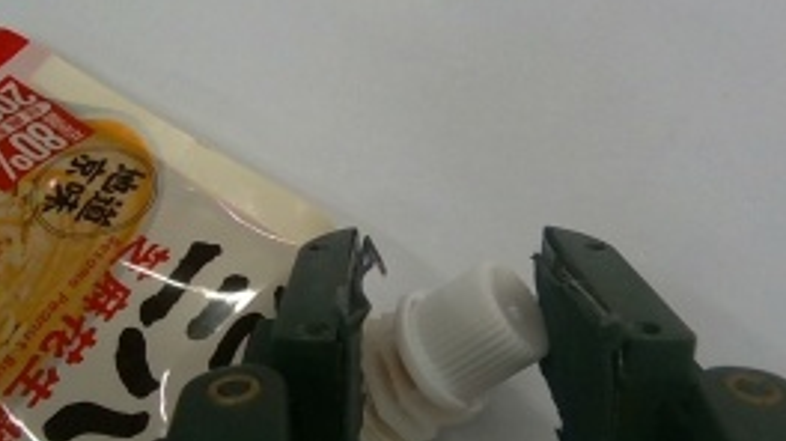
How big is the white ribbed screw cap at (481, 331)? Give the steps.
True span ≈ 2.1 cm
Opposite edges: (409, 368), (537, 304)
Apparent span = √((537 - 409)² + (368 - 304)²) = 143 px
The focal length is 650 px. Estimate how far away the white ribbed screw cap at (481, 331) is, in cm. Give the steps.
Distance = focal length · true span / apparent span = 650 · 2.1 / 143 = 9.5 cm
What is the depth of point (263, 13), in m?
0.165
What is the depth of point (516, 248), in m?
0.136
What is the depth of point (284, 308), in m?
0.079
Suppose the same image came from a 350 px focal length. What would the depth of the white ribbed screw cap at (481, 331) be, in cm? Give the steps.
Distance = focal length · true span / apparent span = 350 · 2.1 / 143 = 5.1 cm
